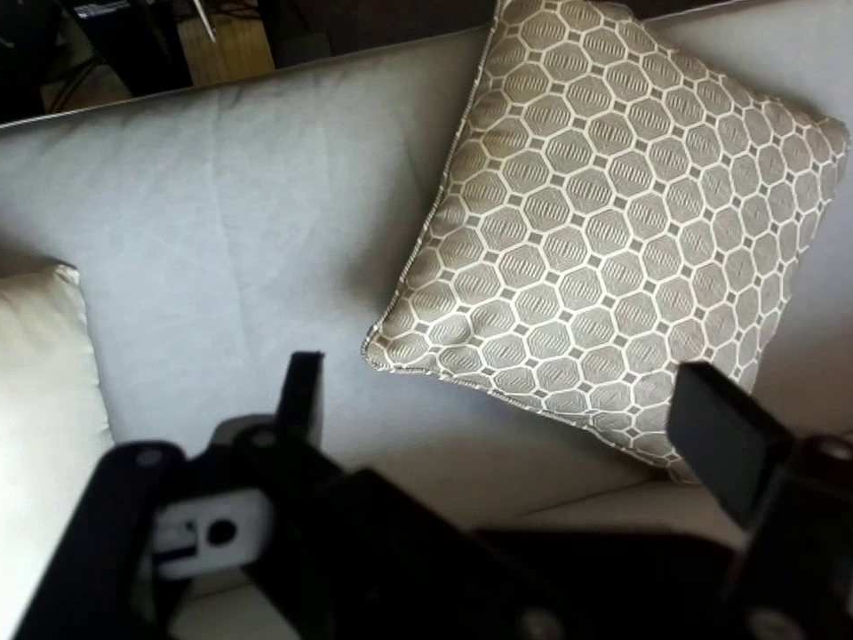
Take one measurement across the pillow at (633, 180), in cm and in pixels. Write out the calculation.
Actual span ≈ 42.7 cm
Opposite edges: (541, 415), (684, 52)
Span in the image = sqrt((684 - 541)^2 + (415 - 52)^2) = 390 px
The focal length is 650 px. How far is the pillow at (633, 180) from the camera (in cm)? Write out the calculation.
Distance from the camera = focal length * actual span / span in the image = 650 * 42.7 / 390 = 71.2 cm
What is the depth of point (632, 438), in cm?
75.7
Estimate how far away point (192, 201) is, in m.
0.763
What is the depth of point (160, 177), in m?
0.758
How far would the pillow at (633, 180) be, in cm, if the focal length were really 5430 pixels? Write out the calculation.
Distance from the camera = focal length * actual span / span in the image = 5430 * 42.7 / 390 = 594.5 cm
